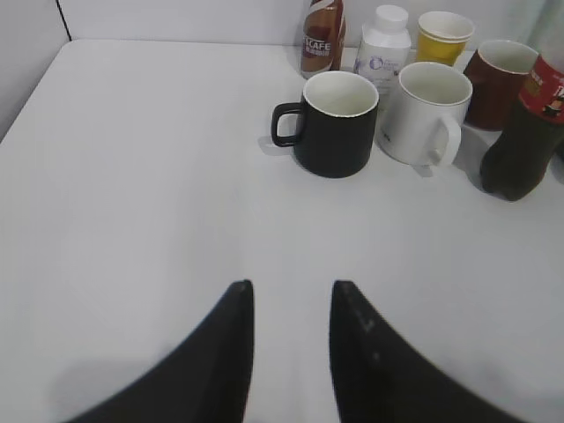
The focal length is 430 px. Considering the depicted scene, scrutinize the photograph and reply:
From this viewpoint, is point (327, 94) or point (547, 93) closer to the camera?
point (547, 93)

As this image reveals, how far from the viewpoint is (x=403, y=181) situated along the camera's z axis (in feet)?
1.595

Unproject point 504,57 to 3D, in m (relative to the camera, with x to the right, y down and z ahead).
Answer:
(0.274, -0.172, 0.539)

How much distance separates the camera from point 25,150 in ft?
1.600

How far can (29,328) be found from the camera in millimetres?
350

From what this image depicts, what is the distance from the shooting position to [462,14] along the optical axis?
0.656 metres

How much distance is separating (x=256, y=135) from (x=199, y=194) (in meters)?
0.116

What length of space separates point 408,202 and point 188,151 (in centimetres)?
25.3

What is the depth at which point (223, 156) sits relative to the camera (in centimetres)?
49.8

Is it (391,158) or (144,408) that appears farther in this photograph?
(391,158)

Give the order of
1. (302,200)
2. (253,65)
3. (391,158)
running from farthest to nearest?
(253,65) → (391,158) → (302,200)

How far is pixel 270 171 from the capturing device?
485 mm

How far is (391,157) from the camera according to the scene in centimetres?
51.3

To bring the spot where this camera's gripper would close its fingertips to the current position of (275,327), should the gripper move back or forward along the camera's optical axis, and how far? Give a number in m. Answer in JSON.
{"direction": "forward", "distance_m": 0.240}

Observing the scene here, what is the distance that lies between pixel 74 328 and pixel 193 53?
1.431 feet

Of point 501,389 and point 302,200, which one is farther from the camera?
point 302,200

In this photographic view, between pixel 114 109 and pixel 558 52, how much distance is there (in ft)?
1.571

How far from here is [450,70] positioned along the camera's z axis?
0.496 m

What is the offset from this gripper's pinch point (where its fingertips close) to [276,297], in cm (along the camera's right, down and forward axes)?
(-0.8, 5.2, 25.9)

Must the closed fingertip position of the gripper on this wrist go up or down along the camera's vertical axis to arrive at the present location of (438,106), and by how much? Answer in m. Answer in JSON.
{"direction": "up", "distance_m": 0.129}

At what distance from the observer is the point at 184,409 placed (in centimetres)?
6.3

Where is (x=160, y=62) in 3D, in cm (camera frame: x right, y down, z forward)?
(-17.4, -19.4, 62.6)

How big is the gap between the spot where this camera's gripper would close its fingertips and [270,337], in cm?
24.7

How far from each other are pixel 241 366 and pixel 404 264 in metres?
0.338

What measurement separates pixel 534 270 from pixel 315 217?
21.2 cm

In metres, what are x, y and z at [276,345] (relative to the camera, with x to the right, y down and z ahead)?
(-0.005, 0.119, 0.350)

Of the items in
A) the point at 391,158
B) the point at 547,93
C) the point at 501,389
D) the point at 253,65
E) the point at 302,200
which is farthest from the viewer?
the point at 253,65
